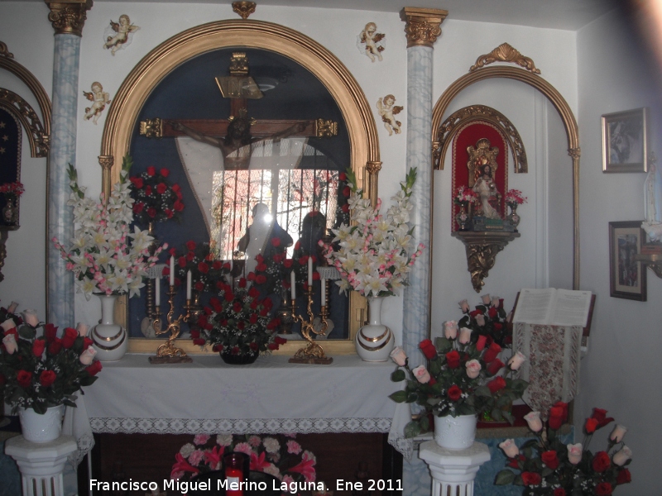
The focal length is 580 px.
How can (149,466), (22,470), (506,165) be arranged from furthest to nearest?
1. (506,165)
2. (149,466)
3. (22,470)

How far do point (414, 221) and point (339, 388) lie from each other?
1467mm

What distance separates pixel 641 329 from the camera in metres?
4.23

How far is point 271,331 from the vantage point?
4.33 metres

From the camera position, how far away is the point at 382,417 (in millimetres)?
4191

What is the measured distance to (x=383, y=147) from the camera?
15.8 ft

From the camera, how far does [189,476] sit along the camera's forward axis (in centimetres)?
425

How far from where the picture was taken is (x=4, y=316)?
4.51 m

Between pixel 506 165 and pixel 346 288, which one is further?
pixel 506 165

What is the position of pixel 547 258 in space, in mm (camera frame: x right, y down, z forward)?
(2008, 96, 5395)

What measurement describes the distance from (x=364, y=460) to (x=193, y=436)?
1.31 m

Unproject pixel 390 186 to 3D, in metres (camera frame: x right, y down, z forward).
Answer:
(0.50, -0.51, 4.80)

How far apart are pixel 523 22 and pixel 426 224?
197 cm

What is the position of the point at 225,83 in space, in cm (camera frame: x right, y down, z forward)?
(-90, -141, 495)

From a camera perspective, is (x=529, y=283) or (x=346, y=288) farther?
(x=529, y=283)

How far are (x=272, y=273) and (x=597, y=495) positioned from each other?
2837 millimetres

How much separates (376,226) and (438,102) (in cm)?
134

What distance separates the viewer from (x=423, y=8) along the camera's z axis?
469 cm

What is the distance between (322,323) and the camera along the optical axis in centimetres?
470

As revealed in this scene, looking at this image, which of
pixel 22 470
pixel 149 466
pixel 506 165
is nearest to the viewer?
pixel 22 470

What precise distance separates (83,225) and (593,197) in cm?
405

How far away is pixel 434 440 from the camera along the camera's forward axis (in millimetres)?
3762

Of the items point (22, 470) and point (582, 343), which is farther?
point (582, 343)
